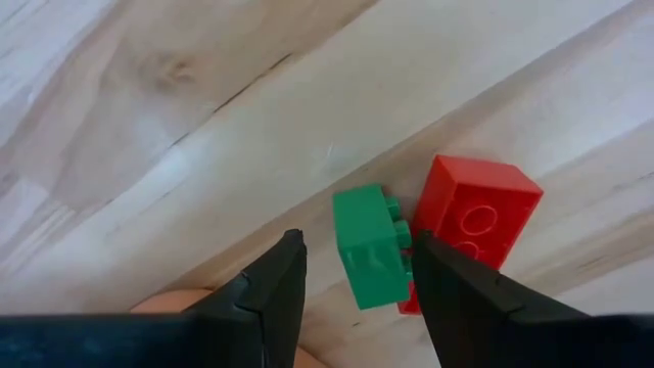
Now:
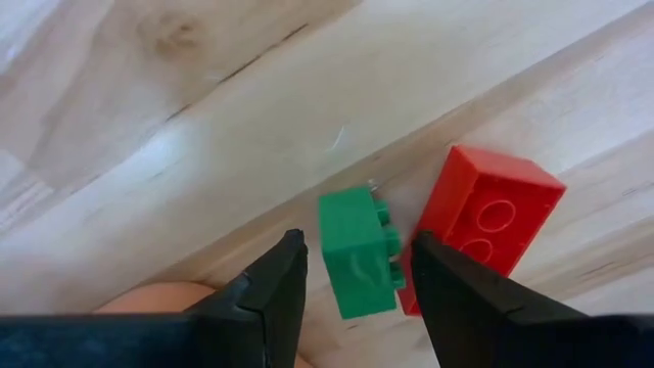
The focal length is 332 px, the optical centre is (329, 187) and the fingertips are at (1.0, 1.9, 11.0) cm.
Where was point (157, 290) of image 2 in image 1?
[172, 297]
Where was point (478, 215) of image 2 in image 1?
[462, 220]
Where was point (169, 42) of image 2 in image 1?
[167, 79]
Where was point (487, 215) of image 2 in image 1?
[470, 219]
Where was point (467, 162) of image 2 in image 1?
[446, 172]
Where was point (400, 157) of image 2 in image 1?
[388, 167]
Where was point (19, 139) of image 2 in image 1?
[43, 171]
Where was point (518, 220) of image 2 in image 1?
[500, 223]
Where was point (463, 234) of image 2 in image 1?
[448, 238]
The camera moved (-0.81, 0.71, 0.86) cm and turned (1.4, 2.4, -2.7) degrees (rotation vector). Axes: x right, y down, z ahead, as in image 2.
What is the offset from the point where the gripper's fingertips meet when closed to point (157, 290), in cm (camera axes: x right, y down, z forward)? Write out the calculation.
Same point in image 1: (172, 297)
Lens distortion: small, but the point shifts too little to triangulate reliably
Estimated depth ≈ 13.0 cm
Right of the camera = (x - centre x) · depth / focal length = (157 - 329) · 13.0 / 332 = -6.7 cm
Down from the camera = (y - centre y) · depth / focal length = (290 - 187) · 13.0 / 332 = 4.0 cm
From the fingertips = (right, down, depth) - fingertips = (-6.7, 4.0, 13.0) - (1.0, 1.9, 11.0) = (-7.7, 2.1, 2.0) cm
Between the fingers? no
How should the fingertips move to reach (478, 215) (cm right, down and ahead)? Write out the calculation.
Same point in image 1: (462, 220)
Lens distortion: small
With the camera's turn undone = (462, 220) rotated by (-1.4, -2.4, 2.7) degrees = (445, 233)
Shift in x = 445 - 478 = -33 px
Pixels from centre = 445 - 329 = 116 px
Depth = (focal length · move right - pixels from centre · move ahead) / shift = (332 · (-0.81) - 116 · 0.86) / (-33) = (-268.92 - 99.76) / (-33) = -368.68 / (-33) = 11.2 cm
Right of the camera = (x - centre x) · depth / focal length = (478 - 329) · 11.2 / 332 = 5.0 cm
Down from the camera = (y - centre y) · depth / focal length = (215 - 187) · 11.2 / 332 = 0.9 cm
From the fingertips = (right, down, depth) - fingertips = (5.0, 0.9, 11.2) - (1.0, 1.9, 11.0) = (4.0, -1.0, 0.2) cm
Between the fingers? maybe
